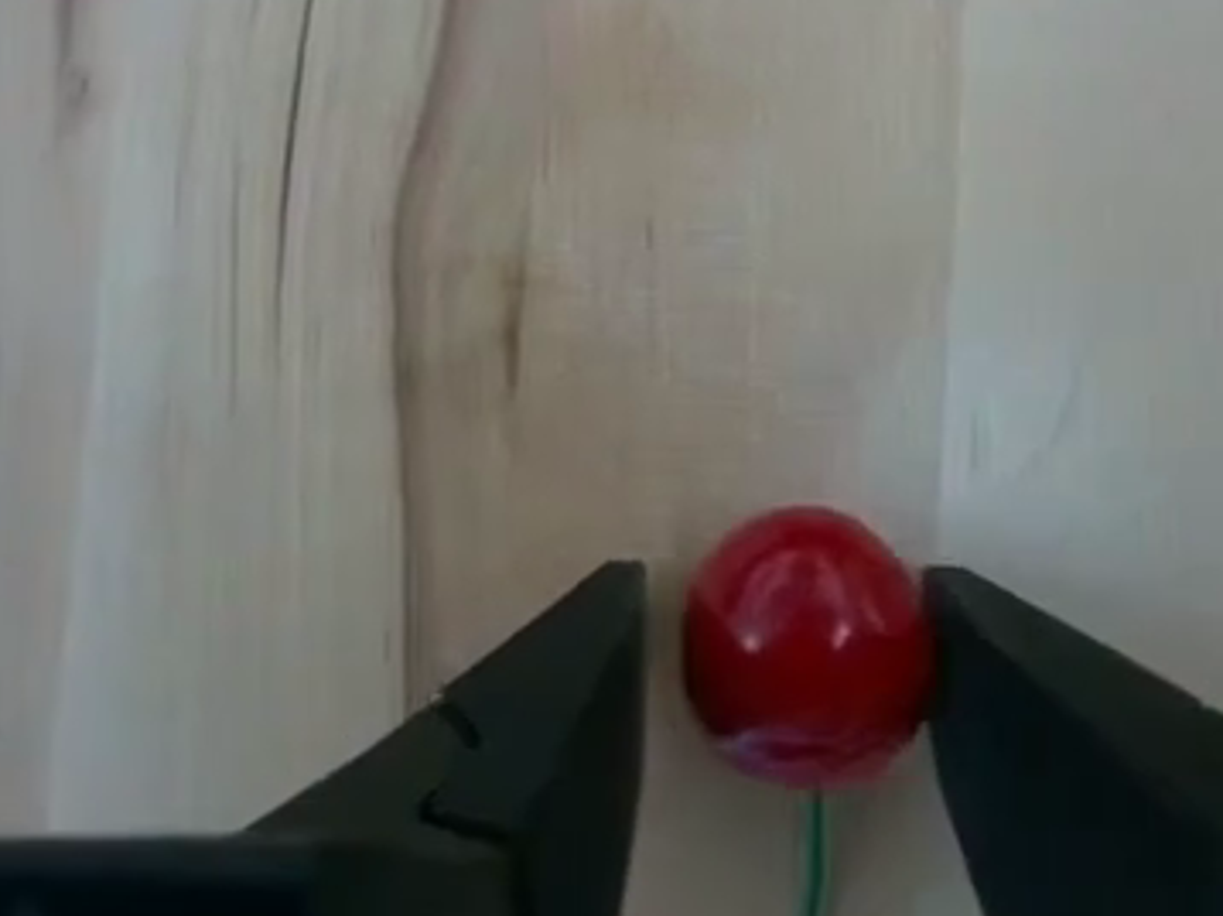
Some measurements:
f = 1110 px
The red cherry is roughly 2.2 centimeters across.
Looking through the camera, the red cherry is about 9.5 centimeters away.
